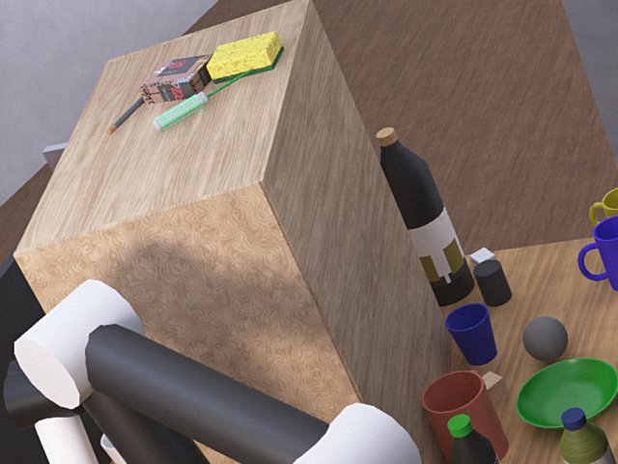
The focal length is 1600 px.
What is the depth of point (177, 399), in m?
1.651
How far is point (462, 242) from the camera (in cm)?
458.2
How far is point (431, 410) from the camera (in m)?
2.198
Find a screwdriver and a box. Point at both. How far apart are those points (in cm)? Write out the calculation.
Screwdriver: at (187, 107), depth ≈ 204.0 cm
Box: at (177, 79), depth ≈ 209.9 cm
Difference in the image plane ≈ 4.5 cm
Depth difference = 209.9 − 204.0 = 5.9 cm
Straight-line distance = √(difference in the image plane² + depth difference²) = √(4.5² + 5.9²) = 7.4 cm
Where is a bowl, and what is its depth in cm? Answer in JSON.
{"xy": [567, 391], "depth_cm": 229.9}
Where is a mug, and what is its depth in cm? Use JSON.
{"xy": [463, 400], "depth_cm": 227.5}
